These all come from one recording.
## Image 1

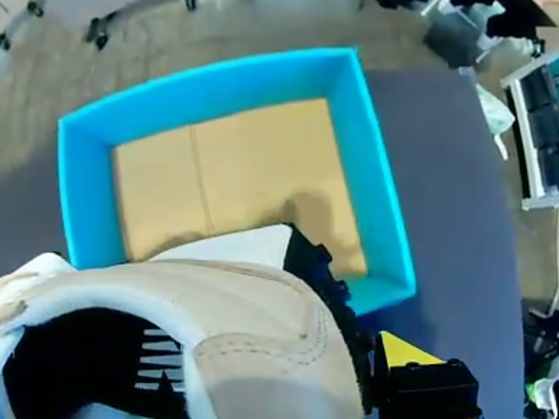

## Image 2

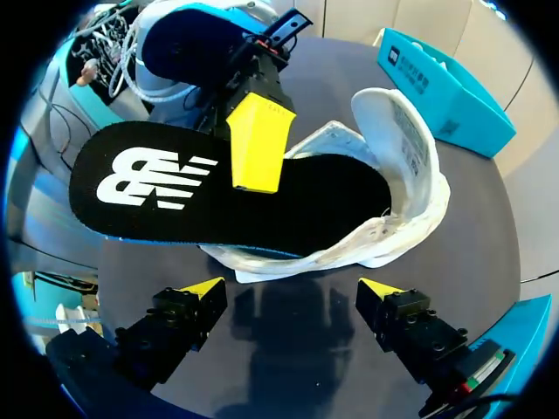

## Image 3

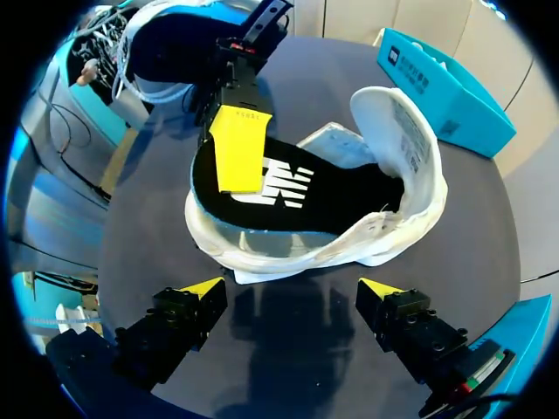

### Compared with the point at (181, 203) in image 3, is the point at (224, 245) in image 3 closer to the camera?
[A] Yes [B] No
[A] Yes

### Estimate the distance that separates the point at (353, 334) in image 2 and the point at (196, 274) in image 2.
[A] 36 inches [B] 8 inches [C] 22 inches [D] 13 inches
[B] 8 inches

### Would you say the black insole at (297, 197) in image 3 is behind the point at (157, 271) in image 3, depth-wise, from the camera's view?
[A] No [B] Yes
[A] No

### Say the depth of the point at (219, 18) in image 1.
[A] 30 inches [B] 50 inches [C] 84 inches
[B] 50 inches

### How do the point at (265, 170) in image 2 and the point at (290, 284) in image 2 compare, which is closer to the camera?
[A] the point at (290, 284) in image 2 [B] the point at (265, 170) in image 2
[B] the point at (265, 170) in image 2

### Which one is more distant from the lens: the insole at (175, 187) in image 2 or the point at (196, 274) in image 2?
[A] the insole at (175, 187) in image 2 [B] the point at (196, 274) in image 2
[B] the point at (196, 274) in image 2

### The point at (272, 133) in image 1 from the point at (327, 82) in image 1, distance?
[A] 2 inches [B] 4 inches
[B] 4 inches

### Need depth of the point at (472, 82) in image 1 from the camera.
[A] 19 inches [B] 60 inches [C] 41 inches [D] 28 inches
[A] 19 inches

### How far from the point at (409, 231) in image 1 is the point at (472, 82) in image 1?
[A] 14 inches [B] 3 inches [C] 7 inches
[A] 14 inches

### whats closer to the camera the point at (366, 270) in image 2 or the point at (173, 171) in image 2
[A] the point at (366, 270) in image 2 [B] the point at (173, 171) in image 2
[B] the point at (173, 171) in image 2

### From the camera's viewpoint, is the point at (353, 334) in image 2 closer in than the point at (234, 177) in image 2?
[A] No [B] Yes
[A] No

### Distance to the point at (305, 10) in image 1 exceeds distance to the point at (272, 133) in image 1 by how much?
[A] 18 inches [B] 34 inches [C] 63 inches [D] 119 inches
[B] 34 inches

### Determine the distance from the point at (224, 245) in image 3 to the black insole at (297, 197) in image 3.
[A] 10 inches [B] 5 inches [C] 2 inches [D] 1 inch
[C] 2 inches

